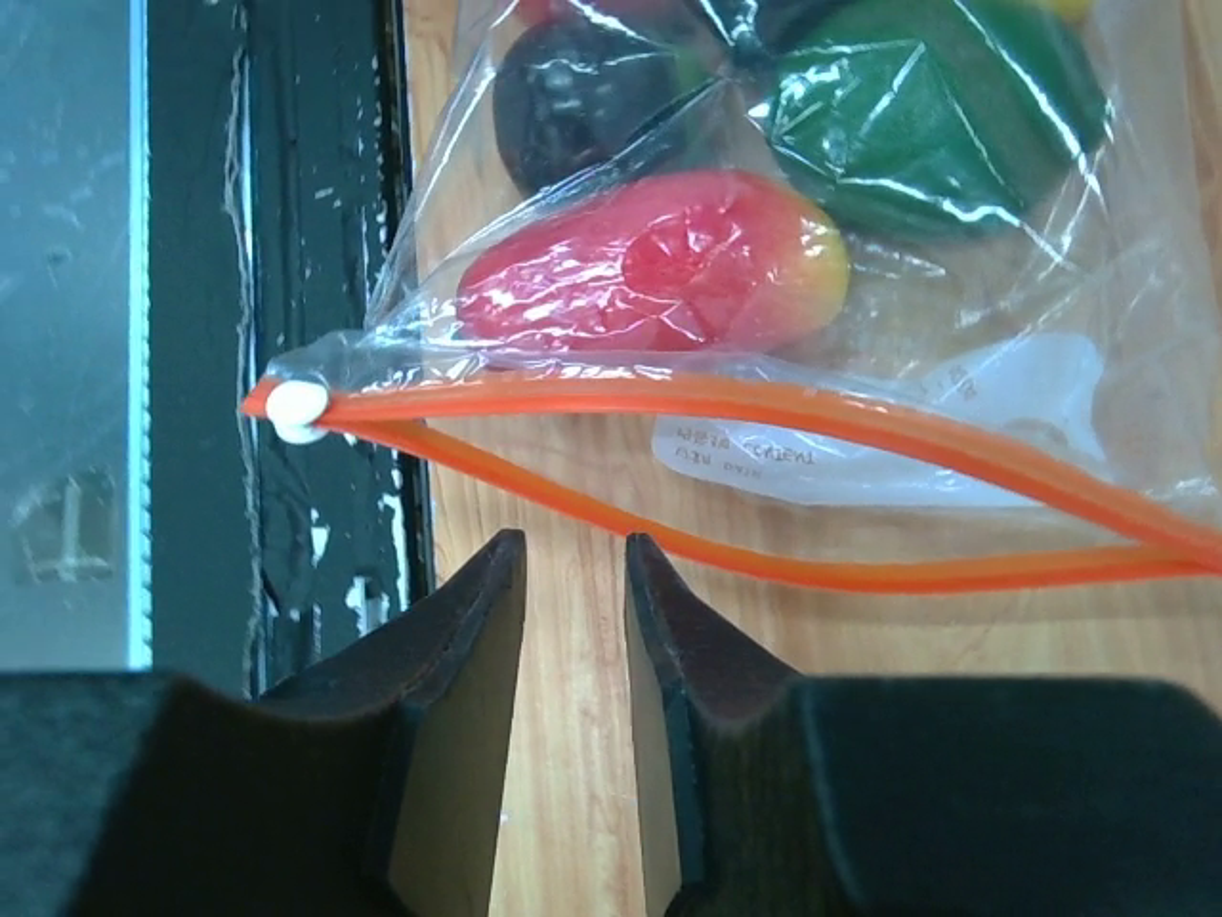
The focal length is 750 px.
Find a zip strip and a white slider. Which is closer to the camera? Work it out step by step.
Zip strip: pixel (806, 572), depth ≈ 23.4 cm
White slider: pixel (296, 405), depth ≈ 19.3 cm
Comparison: 19.3 < 23.4
Closer to the camera: white slider
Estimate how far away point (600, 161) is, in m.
0.223
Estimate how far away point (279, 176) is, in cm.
31.8
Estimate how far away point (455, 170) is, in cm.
29.6
